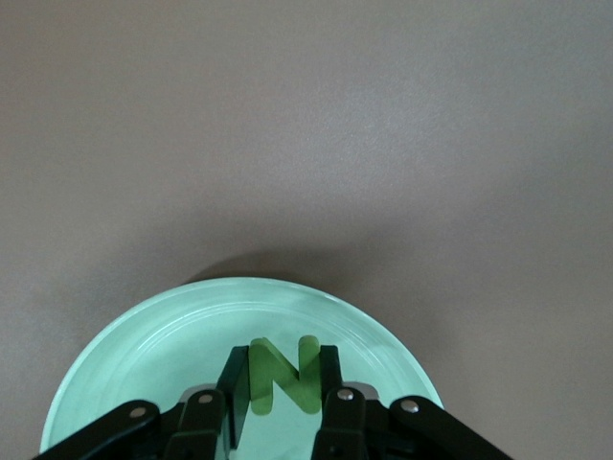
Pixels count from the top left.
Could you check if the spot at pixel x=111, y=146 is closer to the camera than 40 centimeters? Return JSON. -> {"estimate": true}
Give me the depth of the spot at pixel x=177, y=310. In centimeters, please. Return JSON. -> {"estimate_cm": 18}
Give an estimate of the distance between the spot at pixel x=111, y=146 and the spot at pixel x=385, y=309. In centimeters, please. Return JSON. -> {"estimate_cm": 17}
